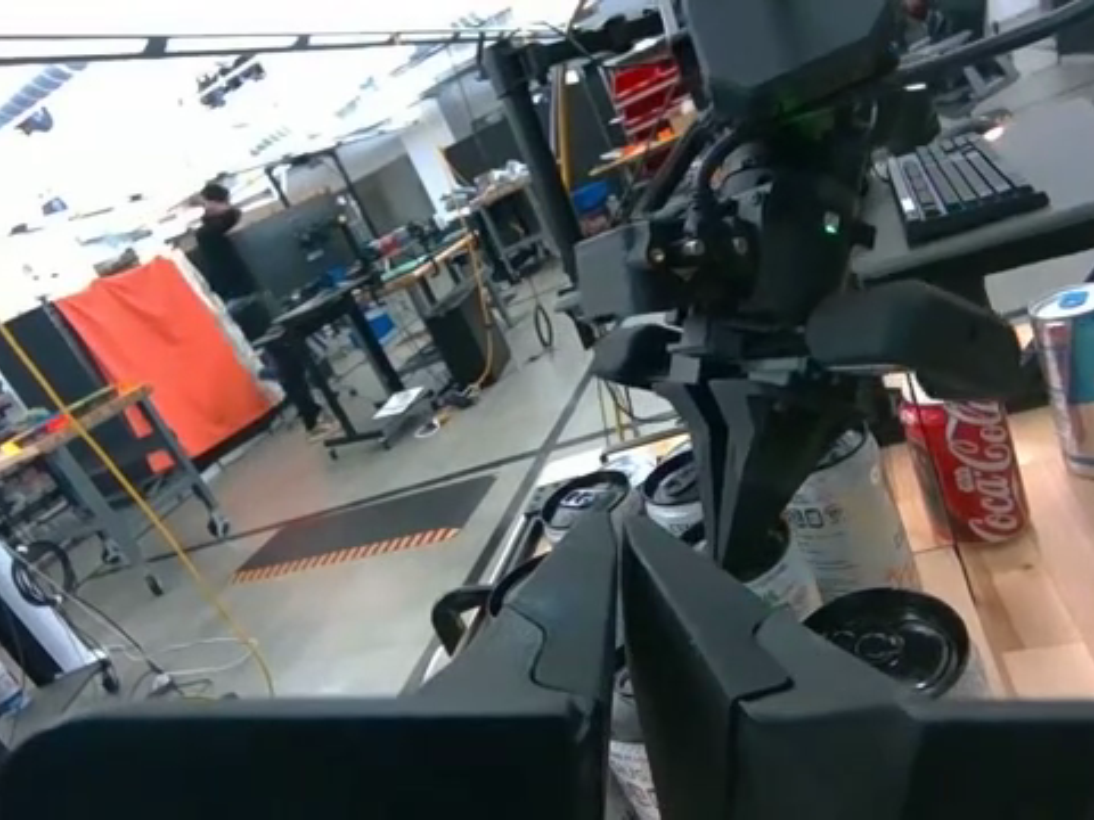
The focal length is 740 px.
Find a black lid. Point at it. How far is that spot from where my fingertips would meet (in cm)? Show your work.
Where the fingertips would meet: at (617, 545), depth: about 11.0 cm
Black lid: at (890, 625), depth: about 24.0 cm
Forward = object depth - fingertip depth = 24.0 - 11.0 = 13.0 cm
Right of the fingertips: about 10.1 cm
Down from the fingertips: about 4.9 cm
Straight-line distance = sqrt(forward^2 + right^2 + down^2) = sqrt(13.0^2 + 10.1^2 + 4.9^2) = 17.2 cm
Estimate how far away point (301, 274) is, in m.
4.235
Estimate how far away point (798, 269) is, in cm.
27.5
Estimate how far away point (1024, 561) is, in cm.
50.0
